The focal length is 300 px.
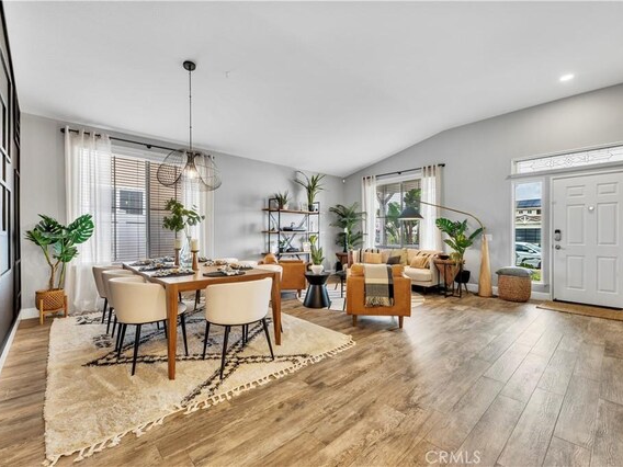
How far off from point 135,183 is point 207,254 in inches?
65.9

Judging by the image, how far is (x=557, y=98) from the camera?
15.7 feet

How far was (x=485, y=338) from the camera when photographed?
3253 millimetres

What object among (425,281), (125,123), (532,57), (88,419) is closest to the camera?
(88,419)

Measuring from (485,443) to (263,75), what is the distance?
4073mm

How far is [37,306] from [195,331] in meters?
2.24

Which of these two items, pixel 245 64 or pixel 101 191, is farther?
pixel 101 191

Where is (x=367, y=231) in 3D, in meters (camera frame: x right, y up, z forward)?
(1.46, 0.04, 7.73)

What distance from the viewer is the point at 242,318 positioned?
2.57m

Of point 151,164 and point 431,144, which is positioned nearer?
point 151,164

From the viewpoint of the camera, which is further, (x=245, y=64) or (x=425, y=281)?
(x=425, y=281)

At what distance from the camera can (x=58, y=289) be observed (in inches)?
158

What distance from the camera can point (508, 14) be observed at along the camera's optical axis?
2.98 metres

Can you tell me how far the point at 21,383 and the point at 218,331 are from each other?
63.2 inches

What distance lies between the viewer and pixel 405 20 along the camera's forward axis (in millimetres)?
2995

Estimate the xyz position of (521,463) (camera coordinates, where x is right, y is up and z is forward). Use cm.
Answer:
(107, -116, 150)

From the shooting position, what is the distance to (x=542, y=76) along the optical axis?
13.6ft

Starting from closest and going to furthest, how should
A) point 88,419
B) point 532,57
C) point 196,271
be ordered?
point 88,419 < point 196,271 < point 532,57

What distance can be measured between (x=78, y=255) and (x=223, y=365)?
11.1ft

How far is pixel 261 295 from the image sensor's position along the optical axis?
2.63 m

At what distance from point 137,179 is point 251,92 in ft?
8.26

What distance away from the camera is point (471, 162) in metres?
5.84

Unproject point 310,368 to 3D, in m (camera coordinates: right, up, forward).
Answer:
(0.00, -1.15, 2.55)
